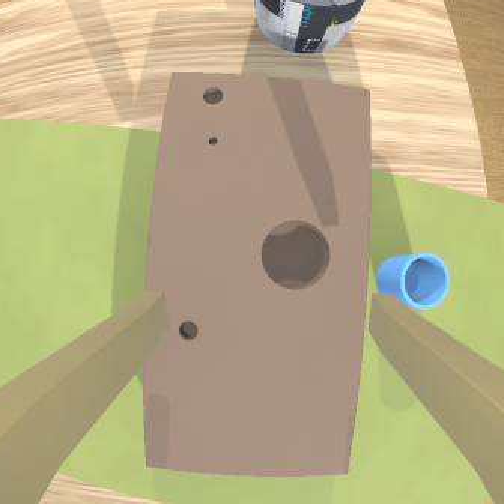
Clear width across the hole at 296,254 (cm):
3
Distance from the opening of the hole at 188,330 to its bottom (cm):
1
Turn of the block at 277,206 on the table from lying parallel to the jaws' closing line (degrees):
87
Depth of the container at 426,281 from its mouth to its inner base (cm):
3
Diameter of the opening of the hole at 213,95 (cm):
1
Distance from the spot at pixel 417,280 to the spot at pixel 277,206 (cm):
11
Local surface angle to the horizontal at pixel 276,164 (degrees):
0
